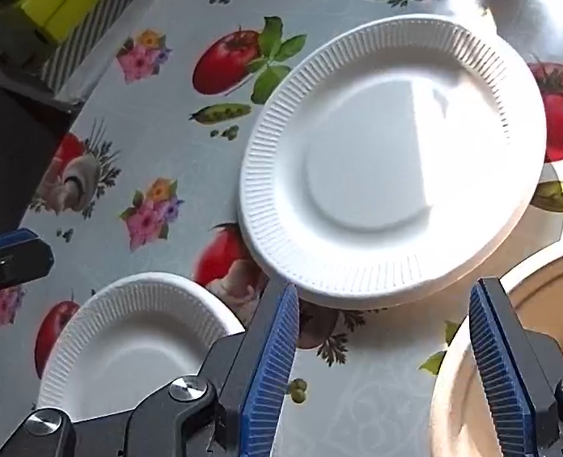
The surface at (275, 168) and the surface at (124, 200): which one is nearer to the camera?
The surface at (275, 168)
The surface at (182, 446) and the surface at (557, 326): which one is nearer to the camera?
The surface at (182, 446)
The surface at (408, 377) and the surface at (155, 216): which one is nearer to the camera?
The surface at (408, 377)
Are the camera and the surface at (406, 194) separated by more than 10 cm? True or false?
True
What distance is there between the surface at (408, 377) and the surface at (155, 216) (cm)?
20.6 cm
How far is the surface at (124, 200) from the surface at (406, 194) (cm)?
21.9 cm
Say how far the surface at (275, 168) is from the surface at (182, 446). I need it in cm.
23.2 cm
